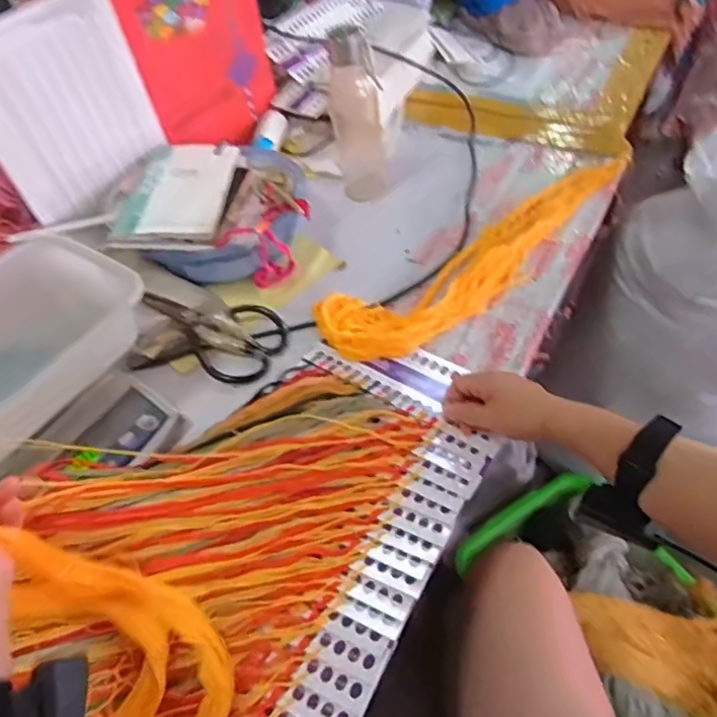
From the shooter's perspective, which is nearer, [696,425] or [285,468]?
[285,468]

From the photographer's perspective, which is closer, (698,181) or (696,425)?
(698,181)

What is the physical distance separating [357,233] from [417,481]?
419 millimetres

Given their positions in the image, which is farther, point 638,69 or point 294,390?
point 638,69

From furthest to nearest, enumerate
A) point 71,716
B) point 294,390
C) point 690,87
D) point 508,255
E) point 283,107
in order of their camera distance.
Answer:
point 690,87, point 283,107, point 508,255, point 294,390, point 71,716

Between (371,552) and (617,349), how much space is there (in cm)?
60.2

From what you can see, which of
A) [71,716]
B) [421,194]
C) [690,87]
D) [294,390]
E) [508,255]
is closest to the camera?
[71,716]

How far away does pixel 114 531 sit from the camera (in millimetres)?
552

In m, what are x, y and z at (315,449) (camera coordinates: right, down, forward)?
(-0.044, 0.092, 0.601)

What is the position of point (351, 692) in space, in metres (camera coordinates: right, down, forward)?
(-0.005, 0.266, 0.474)

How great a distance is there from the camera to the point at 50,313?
0.70m

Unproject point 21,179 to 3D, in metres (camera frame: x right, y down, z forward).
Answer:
(-0.421, -0.224, 0.744)

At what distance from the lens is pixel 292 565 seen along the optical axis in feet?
1.77

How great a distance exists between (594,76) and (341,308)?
2.322ft

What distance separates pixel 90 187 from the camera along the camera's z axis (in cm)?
81.1

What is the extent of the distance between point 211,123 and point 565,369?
0.73 meters

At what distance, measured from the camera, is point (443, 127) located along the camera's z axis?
0.99 metres

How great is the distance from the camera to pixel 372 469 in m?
0.59

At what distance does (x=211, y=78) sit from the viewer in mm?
888

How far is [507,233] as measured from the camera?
0.81m

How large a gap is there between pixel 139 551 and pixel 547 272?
567mm

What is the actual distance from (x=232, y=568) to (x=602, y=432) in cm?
34.5

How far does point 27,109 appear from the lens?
71.3cm
